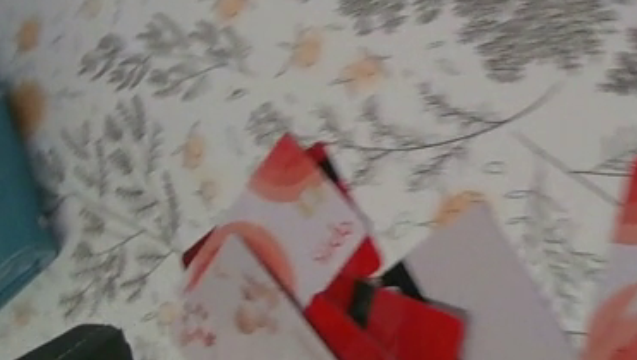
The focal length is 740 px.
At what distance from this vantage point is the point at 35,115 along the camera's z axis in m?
0.39

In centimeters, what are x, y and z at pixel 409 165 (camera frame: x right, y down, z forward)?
(3.2, -0.5, 25.6)

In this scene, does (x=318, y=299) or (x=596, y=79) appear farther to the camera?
(x=318, y=299)

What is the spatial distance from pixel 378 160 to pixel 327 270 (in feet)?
0.15

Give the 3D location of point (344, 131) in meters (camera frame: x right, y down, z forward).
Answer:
(0.010, -0.018, 0.274)

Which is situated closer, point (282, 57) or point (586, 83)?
point (586, 83)

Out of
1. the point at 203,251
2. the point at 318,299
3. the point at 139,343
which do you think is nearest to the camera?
the point at 318,299

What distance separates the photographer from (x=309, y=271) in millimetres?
280

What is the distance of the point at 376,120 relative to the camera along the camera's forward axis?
266 millimetres

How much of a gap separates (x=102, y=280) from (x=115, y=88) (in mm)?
85

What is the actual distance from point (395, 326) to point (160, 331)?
0.12 metres

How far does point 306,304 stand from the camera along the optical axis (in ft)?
0.92

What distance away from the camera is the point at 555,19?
0.22 metres

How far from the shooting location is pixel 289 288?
11.25 inches

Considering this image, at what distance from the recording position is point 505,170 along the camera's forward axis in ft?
0.77

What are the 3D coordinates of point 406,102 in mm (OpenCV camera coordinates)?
(31, -27, 258)

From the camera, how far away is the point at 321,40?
0.925 feet

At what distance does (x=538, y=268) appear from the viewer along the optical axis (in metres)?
0.23

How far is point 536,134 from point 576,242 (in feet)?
0.12

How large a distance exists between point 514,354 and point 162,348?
158 mm

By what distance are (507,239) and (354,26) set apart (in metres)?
0.10

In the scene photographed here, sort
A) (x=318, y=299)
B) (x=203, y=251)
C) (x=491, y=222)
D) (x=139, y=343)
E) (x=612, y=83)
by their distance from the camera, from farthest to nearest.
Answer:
(x=139, y=343)
(x=203, y=251)
(x=318, y=299)
(x=491, y=222)
(x=612, y=83)

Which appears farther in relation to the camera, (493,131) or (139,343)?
(139,343)
